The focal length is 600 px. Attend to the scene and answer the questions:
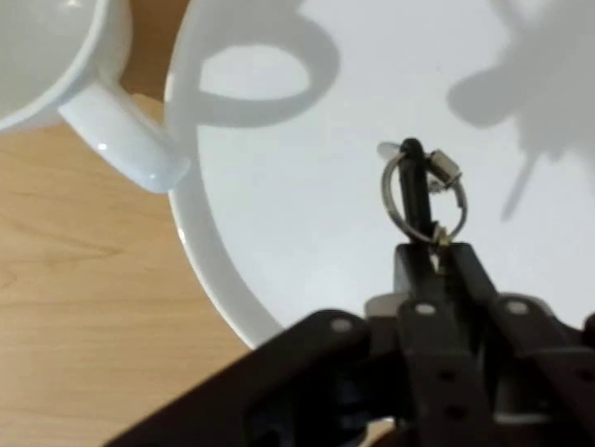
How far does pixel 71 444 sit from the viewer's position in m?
0.277

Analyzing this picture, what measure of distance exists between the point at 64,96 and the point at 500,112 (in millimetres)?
193

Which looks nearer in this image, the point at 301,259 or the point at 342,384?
the point at 342,384

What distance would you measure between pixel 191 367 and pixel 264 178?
92 mm

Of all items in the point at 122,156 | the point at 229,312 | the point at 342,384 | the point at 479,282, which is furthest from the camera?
the point at 229,312

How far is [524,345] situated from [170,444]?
65 millimetres

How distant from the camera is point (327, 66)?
0.265 meters

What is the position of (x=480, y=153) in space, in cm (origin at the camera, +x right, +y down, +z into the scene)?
(8.7, -3.3, 27.9)

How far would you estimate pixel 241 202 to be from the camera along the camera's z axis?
0.266 metres

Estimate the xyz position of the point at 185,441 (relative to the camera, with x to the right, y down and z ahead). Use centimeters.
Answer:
(-1.6, 3.2, 9.0)

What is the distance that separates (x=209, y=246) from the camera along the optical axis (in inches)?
10.33

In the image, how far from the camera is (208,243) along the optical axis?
10.31 inches

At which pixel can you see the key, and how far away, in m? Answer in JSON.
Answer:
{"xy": [414, 183], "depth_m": 0.172}

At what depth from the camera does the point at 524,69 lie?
0.276 m

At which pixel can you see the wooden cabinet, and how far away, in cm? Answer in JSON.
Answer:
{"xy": [54, 286], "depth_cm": 26.6}

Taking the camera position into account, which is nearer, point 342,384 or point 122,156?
point 342,384

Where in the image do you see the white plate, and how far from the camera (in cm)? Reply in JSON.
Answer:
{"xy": [315, 245], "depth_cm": 27.3}

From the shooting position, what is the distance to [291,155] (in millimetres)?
268

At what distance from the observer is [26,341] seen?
0.879 feet

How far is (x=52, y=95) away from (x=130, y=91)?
0.289ft
